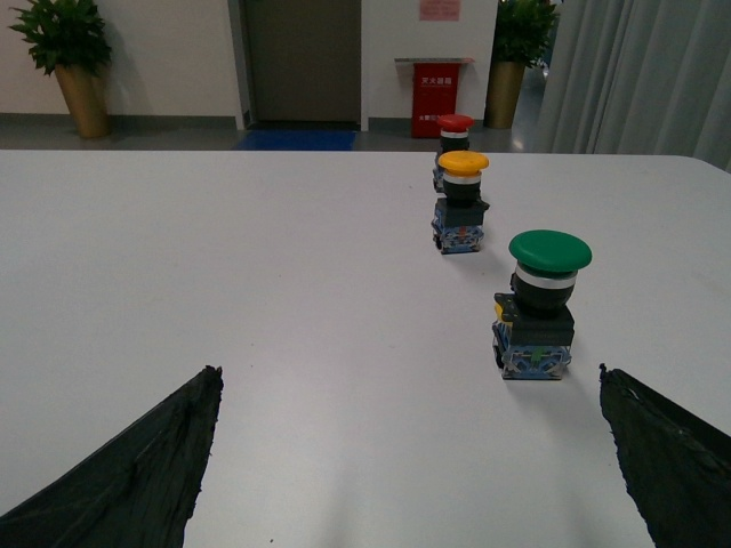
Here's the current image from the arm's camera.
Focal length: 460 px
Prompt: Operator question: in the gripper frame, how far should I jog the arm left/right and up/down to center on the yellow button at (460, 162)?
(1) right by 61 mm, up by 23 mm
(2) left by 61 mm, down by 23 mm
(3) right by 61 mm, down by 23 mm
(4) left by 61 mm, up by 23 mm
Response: 3

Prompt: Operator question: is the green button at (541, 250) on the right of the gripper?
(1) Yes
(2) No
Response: 1

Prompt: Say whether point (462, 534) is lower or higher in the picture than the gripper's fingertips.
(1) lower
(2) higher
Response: 1

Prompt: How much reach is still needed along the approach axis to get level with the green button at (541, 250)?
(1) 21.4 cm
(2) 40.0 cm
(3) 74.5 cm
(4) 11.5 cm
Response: 4

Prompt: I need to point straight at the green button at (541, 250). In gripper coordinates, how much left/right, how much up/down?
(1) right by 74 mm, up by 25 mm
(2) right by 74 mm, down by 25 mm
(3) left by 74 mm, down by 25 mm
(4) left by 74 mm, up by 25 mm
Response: 2

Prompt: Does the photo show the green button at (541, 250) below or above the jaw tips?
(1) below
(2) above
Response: 2

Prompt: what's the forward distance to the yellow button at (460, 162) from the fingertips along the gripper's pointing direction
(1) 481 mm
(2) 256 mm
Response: 2

